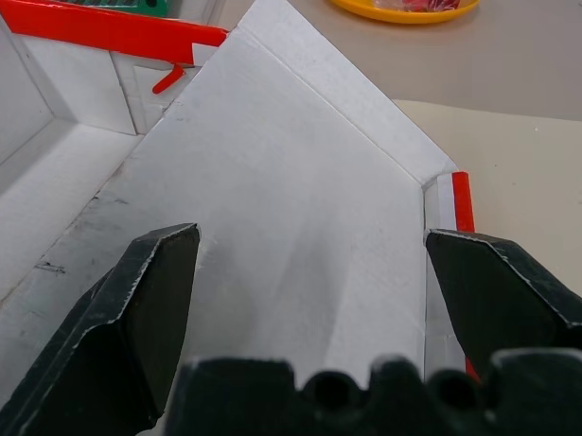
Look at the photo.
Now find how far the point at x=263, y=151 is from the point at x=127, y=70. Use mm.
124 millimetres
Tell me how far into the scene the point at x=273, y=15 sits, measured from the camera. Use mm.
173 millimetres
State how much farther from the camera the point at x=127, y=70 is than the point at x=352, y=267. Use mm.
67 millimetres
